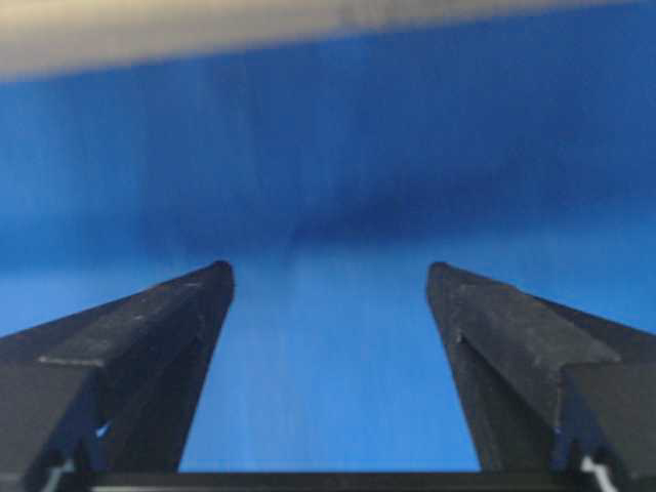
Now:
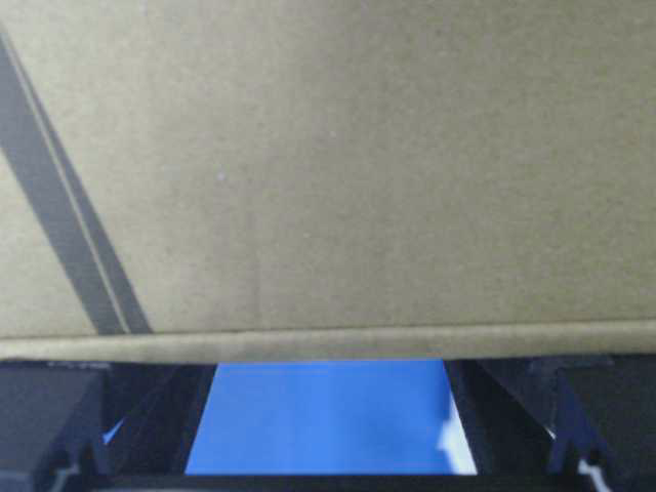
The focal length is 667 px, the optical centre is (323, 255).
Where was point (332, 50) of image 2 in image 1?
out of view
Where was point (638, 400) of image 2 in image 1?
moved
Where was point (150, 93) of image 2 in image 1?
out of view
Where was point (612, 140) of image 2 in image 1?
out of view
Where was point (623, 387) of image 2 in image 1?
moved
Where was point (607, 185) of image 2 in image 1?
out of view
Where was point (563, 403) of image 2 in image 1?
on the gripper
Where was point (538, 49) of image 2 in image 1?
out of view
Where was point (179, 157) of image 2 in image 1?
out of view
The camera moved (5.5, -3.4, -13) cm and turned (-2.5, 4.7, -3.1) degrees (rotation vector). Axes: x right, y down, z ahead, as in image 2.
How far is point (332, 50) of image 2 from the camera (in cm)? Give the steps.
Same point in image 1: out of view, so can't triangulate
Estimated depth ≈ 7.9 cm
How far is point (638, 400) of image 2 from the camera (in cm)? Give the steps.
Same point in image 1: it moved, so can't triangulate
Estimated depth ≈ 8.6 cm
